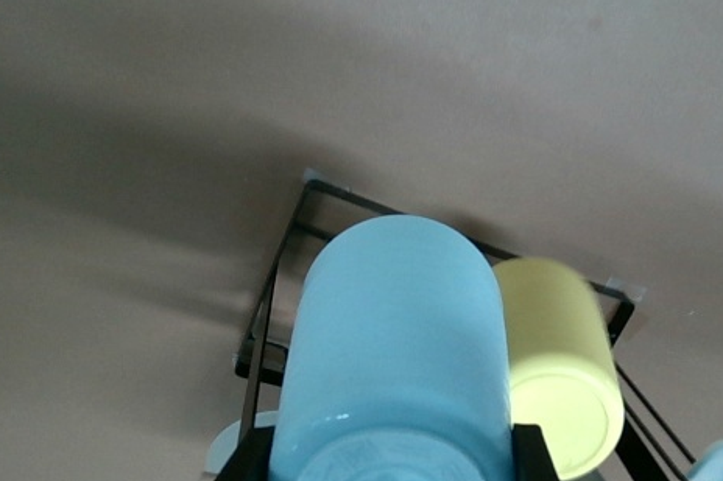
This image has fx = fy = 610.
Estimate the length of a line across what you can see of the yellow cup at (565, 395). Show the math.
Real size ≈ 9.5 cm
Opposite edges: (550, 261), (575, 476)
Size in the image = √((575 - 550)² + (476 - 261)²) = 216 px
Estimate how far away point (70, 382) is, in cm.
36.3
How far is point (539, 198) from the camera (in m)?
0.374
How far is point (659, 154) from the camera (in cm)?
37.8
